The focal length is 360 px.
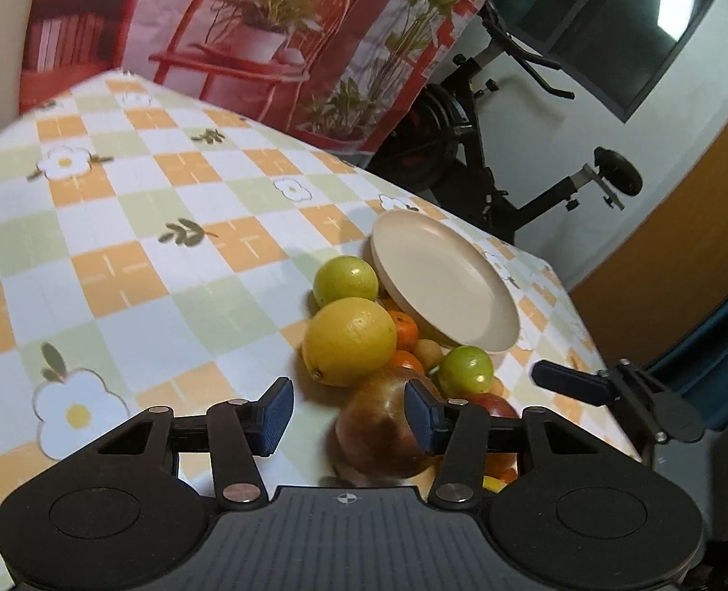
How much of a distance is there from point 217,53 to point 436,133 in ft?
2.879

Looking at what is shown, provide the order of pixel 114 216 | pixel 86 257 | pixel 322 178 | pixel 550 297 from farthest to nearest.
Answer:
1. pixel 550 297
2. pixel 322 178
3. pixel 114 216
4. pixel 86 257

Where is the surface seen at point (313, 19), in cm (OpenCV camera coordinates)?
(-11.4, -67.5, 68.8)

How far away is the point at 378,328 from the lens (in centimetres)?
21.5

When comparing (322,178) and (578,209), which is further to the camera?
(578,209)

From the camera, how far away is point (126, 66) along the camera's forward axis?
48.8 cm

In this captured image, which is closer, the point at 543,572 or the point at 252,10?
the point at 543,572

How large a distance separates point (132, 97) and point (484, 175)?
106.5 cm

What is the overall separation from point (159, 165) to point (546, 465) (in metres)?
0.352

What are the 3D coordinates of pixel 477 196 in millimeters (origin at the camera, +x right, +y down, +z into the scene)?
(412, -355, 1227)

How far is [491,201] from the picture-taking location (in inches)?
41.84

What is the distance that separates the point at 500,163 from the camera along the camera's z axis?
142.1 centimetres

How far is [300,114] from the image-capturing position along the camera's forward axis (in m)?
0.951

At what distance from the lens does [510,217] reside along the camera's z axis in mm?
1210

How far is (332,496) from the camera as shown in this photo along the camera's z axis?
0.060m

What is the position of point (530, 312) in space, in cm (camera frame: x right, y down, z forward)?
(23.6, 2.4, 47.4)

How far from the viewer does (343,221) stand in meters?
0.374

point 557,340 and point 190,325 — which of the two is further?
point 557,340

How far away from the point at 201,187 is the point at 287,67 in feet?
2.256

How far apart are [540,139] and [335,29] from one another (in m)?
0.967

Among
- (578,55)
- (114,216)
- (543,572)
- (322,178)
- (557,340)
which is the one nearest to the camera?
(543,572)

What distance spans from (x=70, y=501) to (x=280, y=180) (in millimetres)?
363

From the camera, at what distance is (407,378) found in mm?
191
